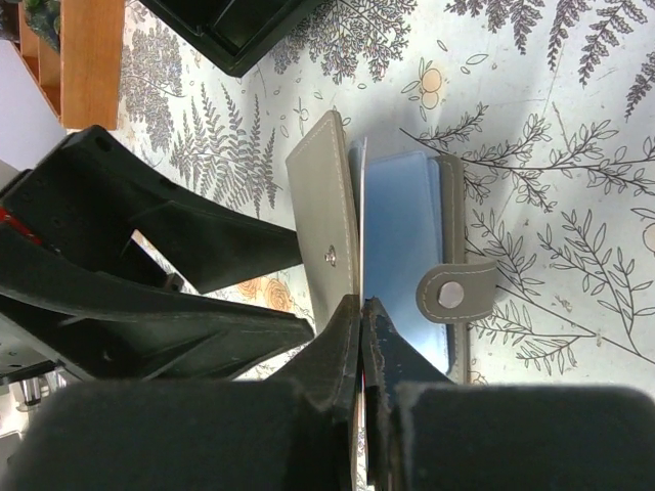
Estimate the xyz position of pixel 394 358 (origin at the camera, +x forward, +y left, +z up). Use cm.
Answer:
(8.8, -1.4, -2.3)

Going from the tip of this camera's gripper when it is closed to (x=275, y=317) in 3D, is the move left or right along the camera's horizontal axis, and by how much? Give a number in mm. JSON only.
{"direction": "left", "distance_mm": 33}

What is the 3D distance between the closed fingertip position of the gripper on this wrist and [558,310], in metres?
0.07

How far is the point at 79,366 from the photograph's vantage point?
172 mm

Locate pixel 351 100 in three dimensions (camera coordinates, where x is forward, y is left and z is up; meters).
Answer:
(0.220, -0.012, 0.072)

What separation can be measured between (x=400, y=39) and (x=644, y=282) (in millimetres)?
138

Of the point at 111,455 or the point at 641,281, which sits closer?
the point at 111,455

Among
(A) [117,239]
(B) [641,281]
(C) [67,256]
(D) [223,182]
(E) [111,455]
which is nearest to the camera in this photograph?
(E) [111,455]

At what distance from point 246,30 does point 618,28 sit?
16.1 cm

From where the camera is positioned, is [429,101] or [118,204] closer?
[429,101]

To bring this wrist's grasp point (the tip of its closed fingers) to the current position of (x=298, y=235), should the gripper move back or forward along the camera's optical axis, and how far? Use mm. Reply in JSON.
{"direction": "forward", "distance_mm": 62}

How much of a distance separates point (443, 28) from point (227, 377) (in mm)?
175

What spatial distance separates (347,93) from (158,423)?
21.1 centimetres

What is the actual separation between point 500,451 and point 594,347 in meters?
0.15

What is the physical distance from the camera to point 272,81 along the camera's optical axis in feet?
0.88

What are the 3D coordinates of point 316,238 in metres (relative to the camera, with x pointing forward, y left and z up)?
(0.188, 0.004, 0.003)

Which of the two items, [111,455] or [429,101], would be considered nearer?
[111,455]

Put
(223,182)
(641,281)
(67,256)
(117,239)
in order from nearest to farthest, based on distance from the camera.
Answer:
(641,281)
(67,256)
(117,239)
(223,182)

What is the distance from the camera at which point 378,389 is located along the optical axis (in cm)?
7.3

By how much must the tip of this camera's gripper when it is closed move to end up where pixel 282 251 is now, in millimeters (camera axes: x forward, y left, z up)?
(84, 35, 17)

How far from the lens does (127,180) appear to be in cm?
21.3

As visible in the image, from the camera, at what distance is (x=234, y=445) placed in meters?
0.03

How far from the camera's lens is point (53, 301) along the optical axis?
0.16 meters

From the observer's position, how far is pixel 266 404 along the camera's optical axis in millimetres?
33

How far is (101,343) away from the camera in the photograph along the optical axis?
0.600 ft

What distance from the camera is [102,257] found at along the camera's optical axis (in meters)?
0.21

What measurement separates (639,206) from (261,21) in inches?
7.01
